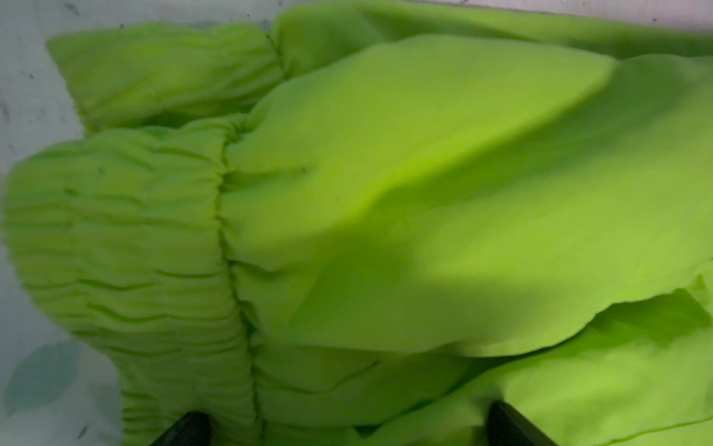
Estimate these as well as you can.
Query: From the viewpoint of this shot, is the spot at (300,245) under 40 mm away?
Result: No.
Query: If I'm looking through this camera, how far away is the spot at (370,179)? I need it in millimeters. Answer in a sentence.
Result: It's about 75 mm away.
Query: So how far away from us is the spot at (54,8) in this picture? I need it in millimeters. Answer in a sentence.
Result: It's roughly 86 mm from the lens.
Query: Work out how far the spot at (94,131) is from the camera's viewpoint. I need it in millimeters. Answer in a sentence.
Result: I'd estimate 83 mm.
Query: How far is the spot at (368,199) from me, looking through this camera? I need it in millimeters. Answer in a sentence.
Result: It's about 76 mm away.
Query: Tell me the distance between the camera and the spot at (100,72). I need it in millimeters. Answer in a sentence.
Result: It's roughly 81 mm from the lens.
Query: Estimate the real-world distance between the spot at (100,72) and the spot at (54,8). I need it in millimeters. Answer in a sentence.
Result: The distance is about 26 mm.
